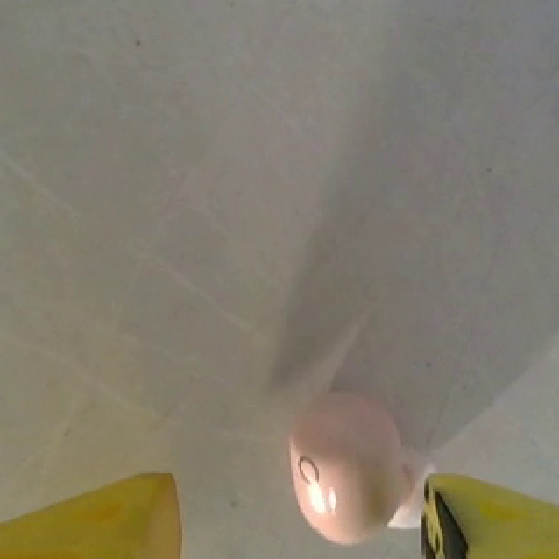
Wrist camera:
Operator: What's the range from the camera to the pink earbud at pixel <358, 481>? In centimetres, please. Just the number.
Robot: 9.4
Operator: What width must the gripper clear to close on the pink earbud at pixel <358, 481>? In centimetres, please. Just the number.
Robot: 1.8
